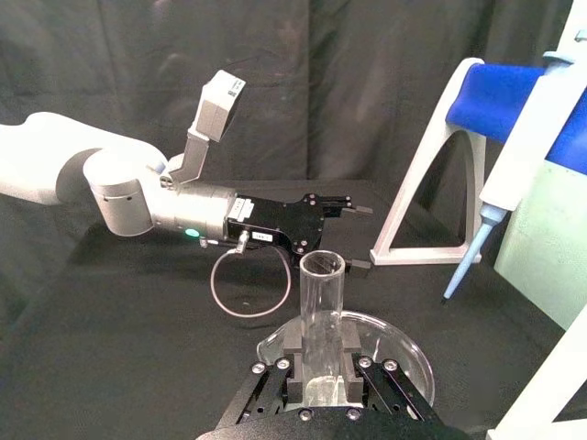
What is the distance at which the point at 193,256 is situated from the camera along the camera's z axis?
0.515 meters

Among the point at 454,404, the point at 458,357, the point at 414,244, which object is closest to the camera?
the point at 454,404

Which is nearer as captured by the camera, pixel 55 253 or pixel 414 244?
pixel 414 244

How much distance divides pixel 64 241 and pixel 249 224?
69.7 centimetres

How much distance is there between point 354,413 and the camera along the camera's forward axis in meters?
0.097

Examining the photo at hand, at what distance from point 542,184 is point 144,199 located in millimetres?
817

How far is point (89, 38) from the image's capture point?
0.665 m

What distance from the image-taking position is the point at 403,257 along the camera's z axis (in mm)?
526

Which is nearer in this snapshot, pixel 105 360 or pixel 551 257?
pixel 105 360

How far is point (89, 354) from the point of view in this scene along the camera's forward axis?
0.349 meters

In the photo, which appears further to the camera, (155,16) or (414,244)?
(155,16)

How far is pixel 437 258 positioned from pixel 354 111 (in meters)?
0.394

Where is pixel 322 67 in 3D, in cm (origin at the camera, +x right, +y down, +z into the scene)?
(6.0, -31.3, 73.5)

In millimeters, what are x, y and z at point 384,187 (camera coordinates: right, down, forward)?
(206, -74, 810)

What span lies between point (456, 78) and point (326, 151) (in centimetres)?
41.7

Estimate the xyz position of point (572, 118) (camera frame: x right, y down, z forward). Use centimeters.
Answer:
(21.3, -7.8, 27.2)

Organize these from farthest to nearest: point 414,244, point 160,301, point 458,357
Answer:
point 414,244 > point 160,301 > point 458,357

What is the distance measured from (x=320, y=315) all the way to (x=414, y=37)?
0.747m

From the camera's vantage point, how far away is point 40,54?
674 mm

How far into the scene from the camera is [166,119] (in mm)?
737

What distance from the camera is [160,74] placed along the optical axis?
0.697m

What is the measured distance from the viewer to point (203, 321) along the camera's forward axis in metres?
0.397

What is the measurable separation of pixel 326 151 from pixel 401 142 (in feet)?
0.561
